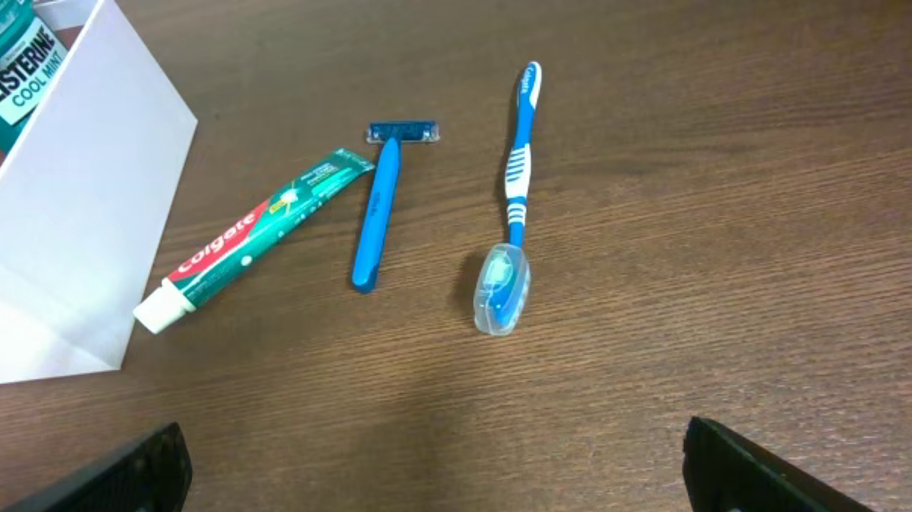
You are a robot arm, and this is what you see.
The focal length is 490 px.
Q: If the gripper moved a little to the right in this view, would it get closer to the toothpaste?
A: no
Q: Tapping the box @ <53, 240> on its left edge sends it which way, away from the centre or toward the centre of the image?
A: toward the centre
